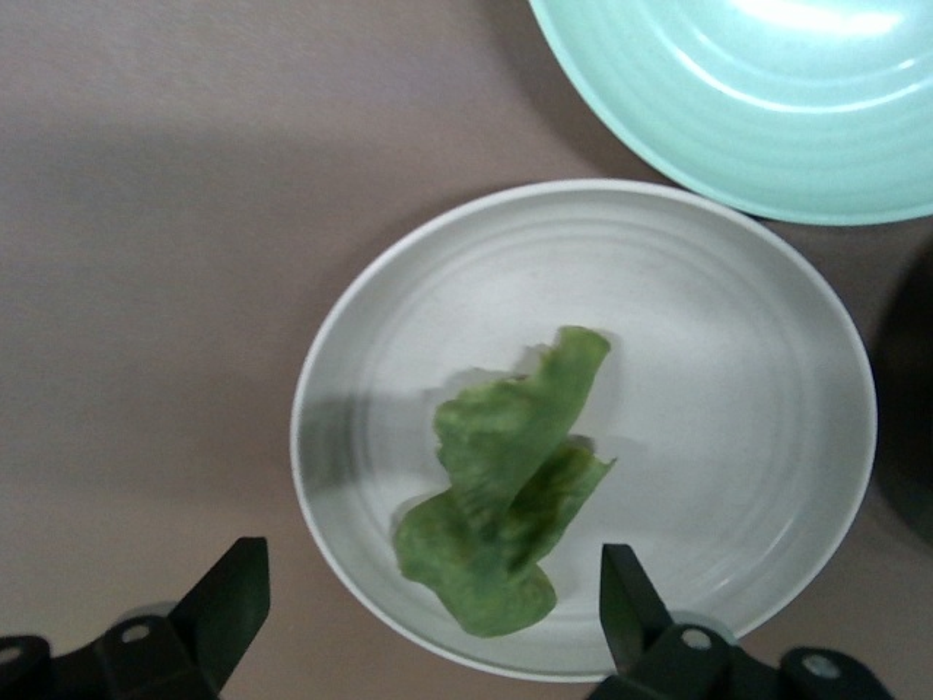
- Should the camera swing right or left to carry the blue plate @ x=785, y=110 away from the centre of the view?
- left
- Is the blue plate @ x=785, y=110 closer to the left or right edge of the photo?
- right
